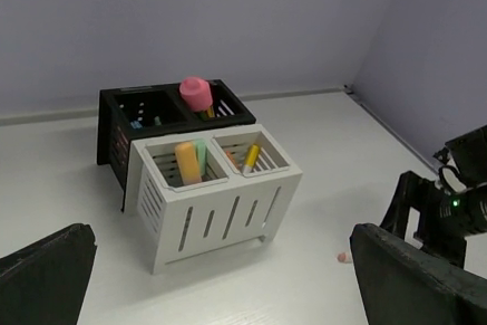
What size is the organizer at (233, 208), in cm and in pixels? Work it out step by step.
True span ≈ 23.6 cm
Edges: (125, 213), (294, 164)
Span in the image = √((294 - 125)² + (213 - 164)²) = 176 px
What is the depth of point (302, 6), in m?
0.85
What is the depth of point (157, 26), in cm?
73.3
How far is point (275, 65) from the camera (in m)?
0.93
